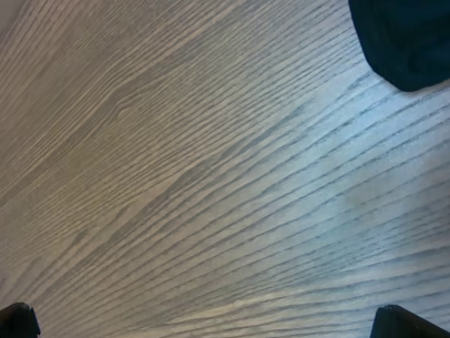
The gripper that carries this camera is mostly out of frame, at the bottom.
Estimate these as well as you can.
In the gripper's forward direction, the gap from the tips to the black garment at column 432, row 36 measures 135 mm.
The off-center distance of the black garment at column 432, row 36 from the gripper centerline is 121 mm right.
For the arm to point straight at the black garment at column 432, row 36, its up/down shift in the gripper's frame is 68 mm up.
